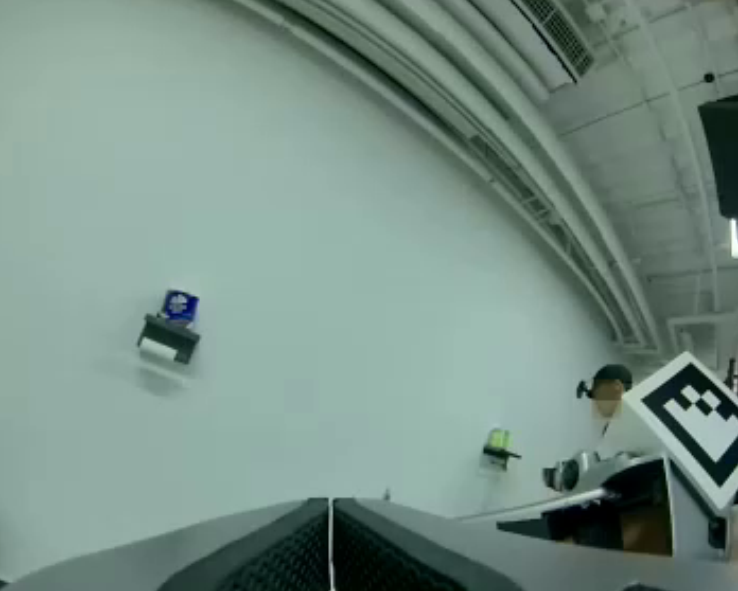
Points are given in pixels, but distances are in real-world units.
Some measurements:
How far from the spot at (208, 306) is the spot at (104, 481)? Round it.

65 centimetres

How far from the spot at (433, 467) is the spot at (121, 481)? Round it.

130 centimetres

How far from the spot at (403, 418) is the spot at (376, 157)? Round it.

118 centimetres

Need to know if the spot at (433, 467) is further from the camera than the spot at (104, 481). Return a boolean.

true

What depth would a depth sensor at the camera report for the spot at (403, 418)? Round it.

133 centimetres

Find the depth of the spot at (208, 306). Round it.

95 centimetres

